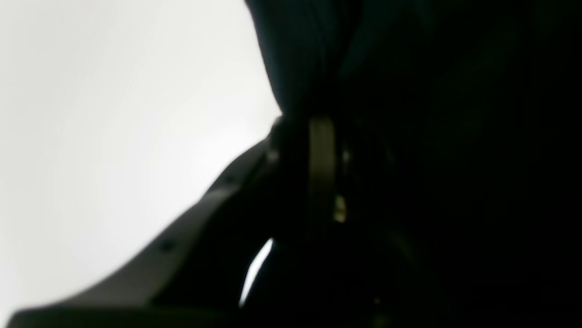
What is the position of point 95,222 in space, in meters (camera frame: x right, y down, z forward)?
(-0.102, 0.030, 0.159)

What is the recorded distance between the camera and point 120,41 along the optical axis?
0.14 metres

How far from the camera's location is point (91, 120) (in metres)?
0.15

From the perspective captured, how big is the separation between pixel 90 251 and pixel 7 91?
9.5 centimetres

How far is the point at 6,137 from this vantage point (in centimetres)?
16.5

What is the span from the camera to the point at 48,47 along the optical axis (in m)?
0.15

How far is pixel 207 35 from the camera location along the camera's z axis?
0.12 m

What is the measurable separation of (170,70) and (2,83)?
103 millimetres

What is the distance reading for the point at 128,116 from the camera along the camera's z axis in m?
0.14

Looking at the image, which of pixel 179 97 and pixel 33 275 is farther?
pixel 33 275

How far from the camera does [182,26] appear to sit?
0.12m

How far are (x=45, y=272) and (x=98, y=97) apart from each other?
11.4 centimetres

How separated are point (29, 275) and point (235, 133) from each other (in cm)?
16.6

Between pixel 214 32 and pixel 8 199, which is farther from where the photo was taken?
pixel 8 199

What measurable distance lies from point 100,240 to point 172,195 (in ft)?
0.17

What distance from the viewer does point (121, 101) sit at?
141 millimetres

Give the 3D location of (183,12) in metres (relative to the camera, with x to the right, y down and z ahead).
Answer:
(-0.045, -0.064, 0.124)

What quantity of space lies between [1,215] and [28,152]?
0.05 m

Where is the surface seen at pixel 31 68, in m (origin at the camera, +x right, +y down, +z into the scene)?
(-0.131, -0.048, 0.151)

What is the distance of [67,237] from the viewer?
0.17 m

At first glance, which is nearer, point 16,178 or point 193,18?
point 193,18
